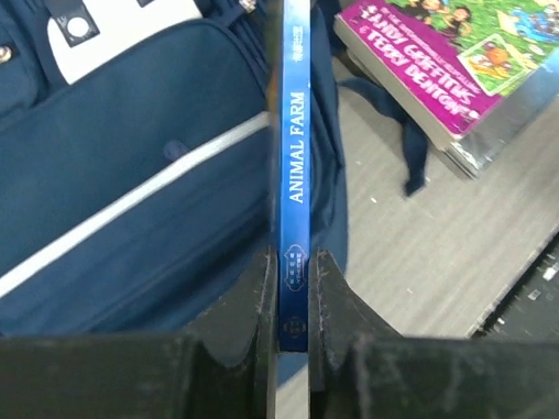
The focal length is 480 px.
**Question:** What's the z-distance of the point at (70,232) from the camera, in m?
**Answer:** 0.315m

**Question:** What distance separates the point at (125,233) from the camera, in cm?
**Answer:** 30.7cm

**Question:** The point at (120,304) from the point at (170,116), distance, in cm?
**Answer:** 12.6cm

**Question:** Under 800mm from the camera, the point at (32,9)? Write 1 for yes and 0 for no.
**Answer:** 1

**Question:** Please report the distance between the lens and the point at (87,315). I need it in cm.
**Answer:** 30.1cm

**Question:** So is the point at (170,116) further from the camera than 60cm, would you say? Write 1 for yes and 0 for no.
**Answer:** 0

